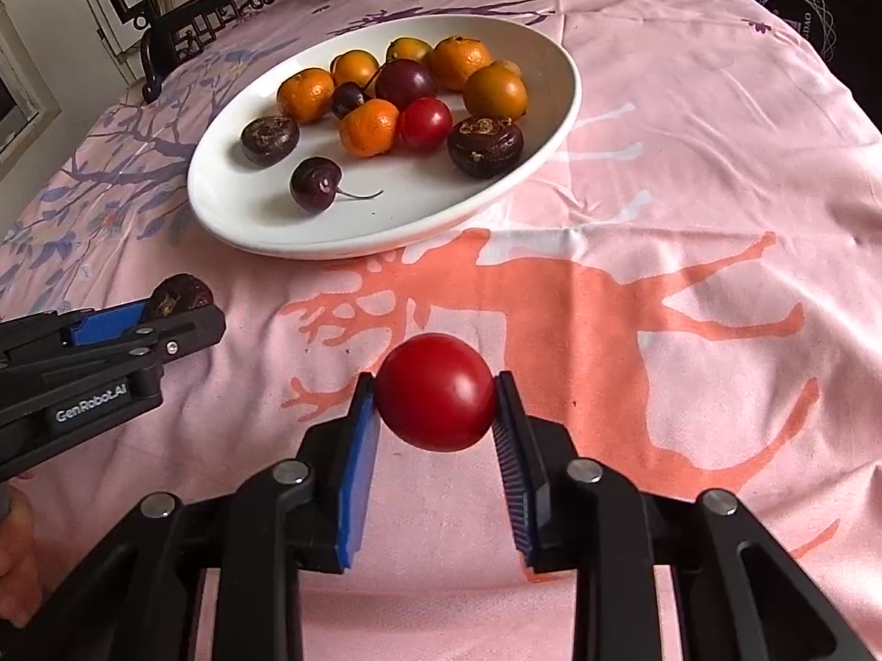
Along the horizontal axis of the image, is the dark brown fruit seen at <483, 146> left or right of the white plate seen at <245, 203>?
right

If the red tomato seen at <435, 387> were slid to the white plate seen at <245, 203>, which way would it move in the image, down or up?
up

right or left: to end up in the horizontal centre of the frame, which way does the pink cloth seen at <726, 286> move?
left

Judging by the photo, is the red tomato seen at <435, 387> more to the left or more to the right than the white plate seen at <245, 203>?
right

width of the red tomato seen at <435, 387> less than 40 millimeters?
yes

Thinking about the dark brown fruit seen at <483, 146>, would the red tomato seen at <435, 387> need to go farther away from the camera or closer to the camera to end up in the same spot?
farther

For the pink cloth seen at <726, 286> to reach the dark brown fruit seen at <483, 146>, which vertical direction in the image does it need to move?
up

